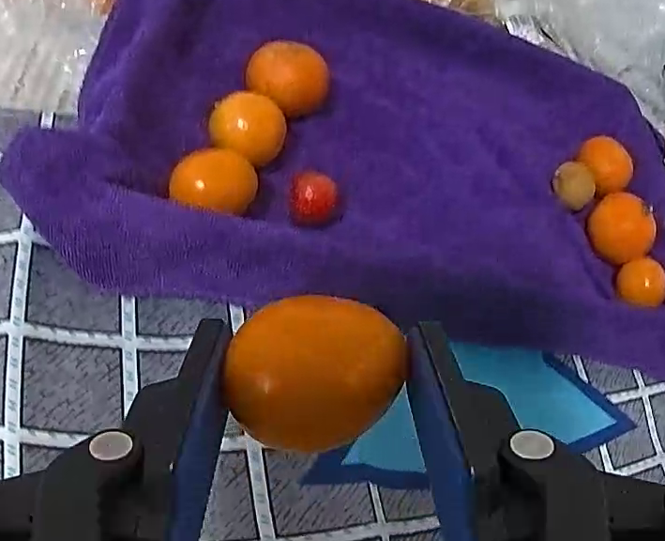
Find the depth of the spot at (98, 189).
about 18.4 centimetres
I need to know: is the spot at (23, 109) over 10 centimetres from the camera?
yes
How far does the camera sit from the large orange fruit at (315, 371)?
about 10.6 centimetres
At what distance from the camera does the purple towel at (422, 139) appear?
about 31.0 centimetres
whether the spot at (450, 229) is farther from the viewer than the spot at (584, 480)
yes
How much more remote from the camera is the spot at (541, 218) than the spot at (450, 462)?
about 22.5 centimetres
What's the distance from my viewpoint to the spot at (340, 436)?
about 11.2 centimetres
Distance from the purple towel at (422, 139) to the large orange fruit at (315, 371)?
about 23.0 centimetres
